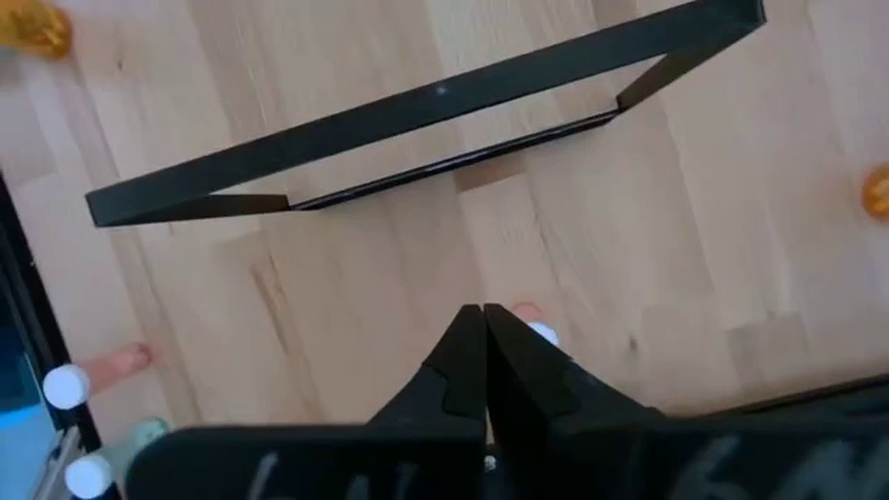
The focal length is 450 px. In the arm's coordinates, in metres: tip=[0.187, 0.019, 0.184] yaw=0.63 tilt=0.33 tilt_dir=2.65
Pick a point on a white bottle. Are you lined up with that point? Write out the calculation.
White bottle: pixel (97, 470)
Where the gripper would land: (503, 256)
Offset right in the picture ≈ -0.261 m
Offset up in the picture ≈ -0.140 m
Picture right, in the arm's axes = (cos(yaw), sin(yaw)) = (cos(0.63), sin(0.63)) = (0.808, 0.589)
Picture up, in the arm's axes = (-sin(yaw), cos(yaw)) = (-0.589, 0.808)
Move = offset right * picture right + offset up * picture up = -0.261 * (0.808, 0.589) + (-0.140) * (-0.589, 0.808) = (-0.128, -0.267) m
New position = tip + move = (0.187, 0.019) + (-0.128, -0.267) = (0.059, -0.248) m
Length of the move = sqrt((-0.128)^2 + (-0.267)^2) = 0.296 m
Lined up (within 0.02 m)? 0.296 >= 0.02, so no
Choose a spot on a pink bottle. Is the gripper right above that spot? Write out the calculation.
Pink bottle: pixel (78, 381)
Where the gripper would land: (503, 256)
Offset right in the picture ≈ -0.274 m
Offset up in the picture ≈ -0.082 m
Picture right, in the arm's axes = (cos(yaw), sin(yaw)) = (cos(0.63), sin(0.63)) = (0.808, 0.589)
Picture up, in the arm's axes = (-sin(yaw), cos(yaw)) = (-0.589, 0.808)
Move = offset right * picture right + offset up * picture up = -0.274 * (0.808, 0.589) + (-0.082) * (-0.589, 0.808) = (-0.173, -0.228) m
New position = tip + move = (0.187, 0.019) + (-0.173, -0.228) = (0.014, -0.209) m
Length of the move = sqrt((-0.173)^2 + (-0.228)^2) = 0.286 m
Lined up (within 0.02 m)? 0.286 >= 0.02, so no
